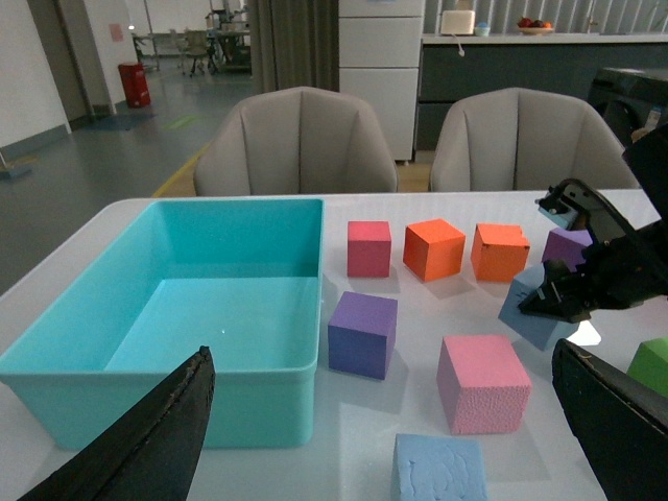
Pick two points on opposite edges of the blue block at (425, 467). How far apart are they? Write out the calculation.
True size ≈ 6.0 cm
Edges: (392, 467), (483, 467)
Size in pixels = 483 - 392 = 91 px
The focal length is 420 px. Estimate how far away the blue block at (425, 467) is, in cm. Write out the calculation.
Distance = focal length * true size / size in pixels = 420 * 6.0 / 91 = 27.7 cm
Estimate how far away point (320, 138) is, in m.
1.024
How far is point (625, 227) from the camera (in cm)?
31.8
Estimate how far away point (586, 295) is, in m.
0.364
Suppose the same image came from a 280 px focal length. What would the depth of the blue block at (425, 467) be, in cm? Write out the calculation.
Distance = focal length * true size / size in pixels = 280 * 6.0 / 91 = 18.5 cm
